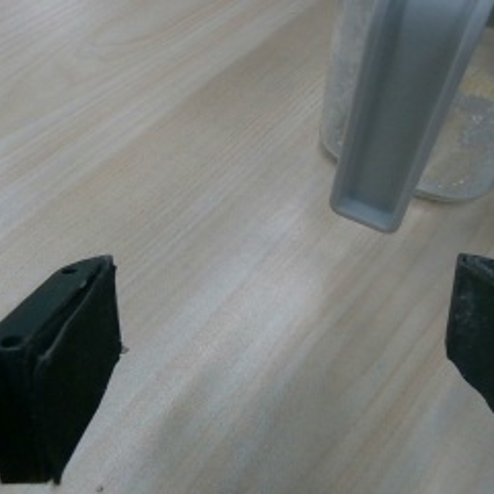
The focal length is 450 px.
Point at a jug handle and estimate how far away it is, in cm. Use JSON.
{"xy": [422, 33], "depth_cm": 9.7}
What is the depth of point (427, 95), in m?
0.104
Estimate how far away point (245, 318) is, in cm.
14.5
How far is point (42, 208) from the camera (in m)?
0.172
